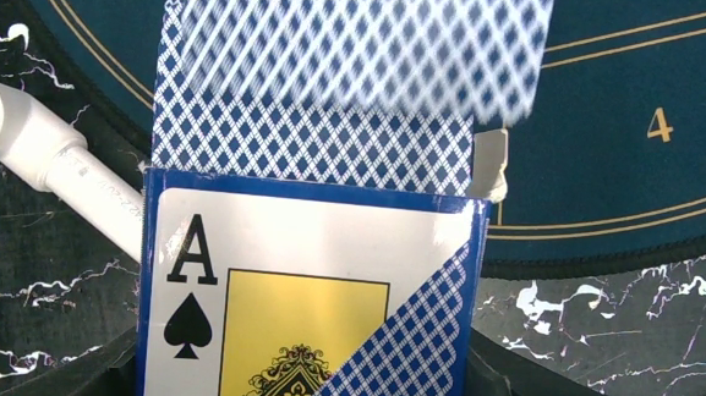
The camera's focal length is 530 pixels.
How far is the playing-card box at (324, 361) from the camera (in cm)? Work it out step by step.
Actual span ≈ 6.1 cm
Endpoints: (139, 351), (461, 369)
Span in the image = √((461 - 139)² + (369 - 351)²) = 323 px
Distance from the camera = focal length × actual span / span in the image = 530 × 6.1 / 323 = 10.0 cm
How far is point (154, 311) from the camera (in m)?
0.10
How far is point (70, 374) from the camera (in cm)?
9.3
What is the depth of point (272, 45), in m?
0.10
